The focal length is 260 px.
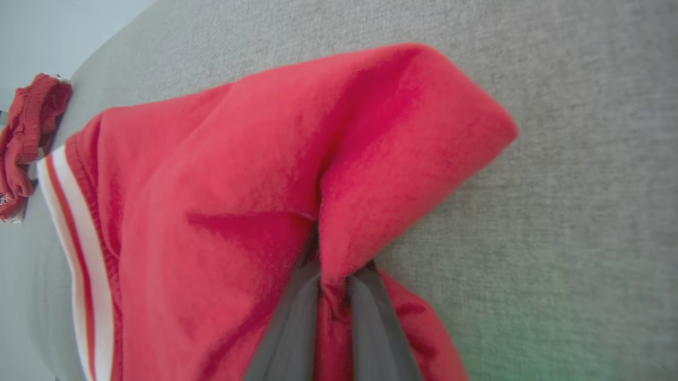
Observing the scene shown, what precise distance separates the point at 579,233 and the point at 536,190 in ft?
0.048

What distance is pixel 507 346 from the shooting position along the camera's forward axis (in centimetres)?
6.9

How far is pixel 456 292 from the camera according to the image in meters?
0.077

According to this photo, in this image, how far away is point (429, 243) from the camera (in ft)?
0.271

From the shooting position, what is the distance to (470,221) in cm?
7.8

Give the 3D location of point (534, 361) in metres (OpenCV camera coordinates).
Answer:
(0.051, 0.039, 0.065)

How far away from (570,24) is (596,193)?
0.051 meters

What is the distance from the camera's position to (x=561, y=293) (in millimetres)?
64

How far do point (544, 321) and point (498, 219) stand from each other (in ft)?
0.093

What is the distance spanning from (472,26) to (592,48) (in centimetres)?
3.6

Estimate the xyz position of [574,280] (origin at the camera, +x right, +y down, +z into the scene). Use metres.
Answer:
(0.059, 0.018, 0.063)

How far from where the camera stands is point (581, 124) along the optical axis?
0.067 metres

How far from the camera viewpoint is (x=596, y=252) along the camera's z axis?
62mm

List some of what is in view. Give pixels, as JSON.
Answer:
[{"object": "garment", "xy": [212, 211]}]

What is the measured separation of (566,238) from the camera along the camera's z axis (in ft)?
0.214
